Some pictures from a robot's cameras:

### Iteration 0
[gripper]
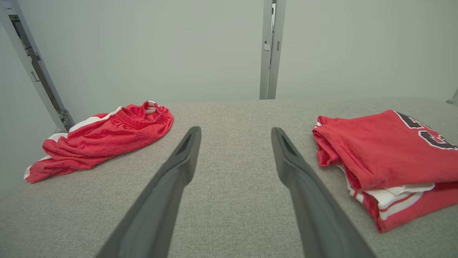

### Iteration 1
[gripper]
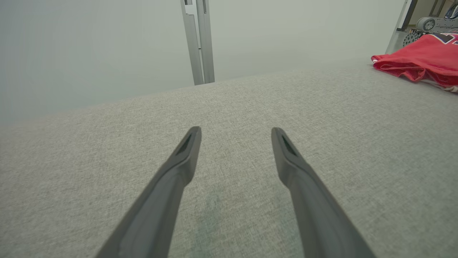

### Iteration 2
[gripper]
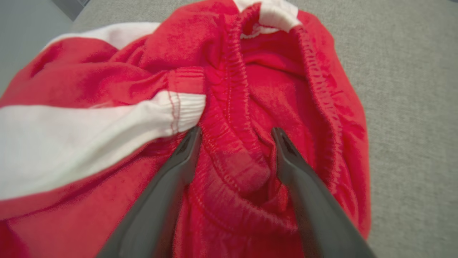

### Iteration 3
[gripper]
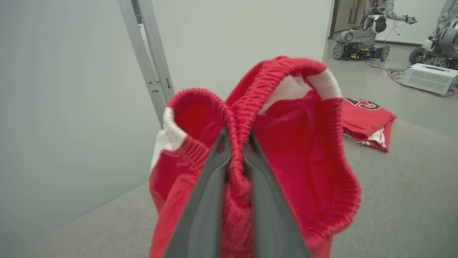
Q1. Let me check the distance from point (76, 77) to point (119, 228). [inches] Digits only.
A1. 15.7

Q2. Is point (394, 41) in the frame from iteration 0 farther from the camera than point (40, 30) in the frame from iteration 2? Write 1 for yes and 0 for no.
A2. 1

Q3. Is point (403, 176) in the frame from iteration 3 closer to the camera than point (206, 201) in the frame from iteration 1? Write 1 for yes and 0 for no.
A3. 0

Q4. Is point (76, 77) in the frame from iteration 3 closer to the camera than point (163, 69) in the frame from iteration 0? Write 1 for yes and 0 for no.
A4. 1

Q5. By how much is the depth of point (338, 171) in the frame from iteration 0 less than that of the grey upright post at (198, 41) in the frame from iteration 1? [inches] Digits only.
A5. 12.0

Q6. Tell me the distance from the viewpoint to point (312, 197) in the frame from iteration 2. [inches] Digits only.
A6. 2.5

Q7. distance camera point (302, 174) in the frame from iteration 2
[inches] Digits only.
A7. 2.9

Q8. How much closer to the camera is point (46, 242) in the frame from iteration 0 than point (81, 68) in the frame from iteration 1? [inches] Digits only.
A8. 11.7

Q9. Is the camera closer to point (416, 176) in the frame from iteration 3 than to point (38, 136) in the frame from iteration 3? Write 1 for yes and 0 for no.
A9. 1

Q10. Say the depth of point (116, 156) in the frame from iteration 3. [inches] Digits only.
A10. 23.1

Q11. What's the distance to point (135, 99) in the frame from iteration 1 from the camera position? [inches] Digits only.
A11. 11.0

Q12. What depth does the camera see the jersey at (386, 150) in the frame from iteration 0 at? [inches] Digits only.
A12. 9.3

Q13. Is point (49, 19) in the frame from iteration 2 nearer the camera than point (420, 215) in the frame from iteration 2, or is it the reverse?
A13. point (420, 215) in the frame from iteration 2

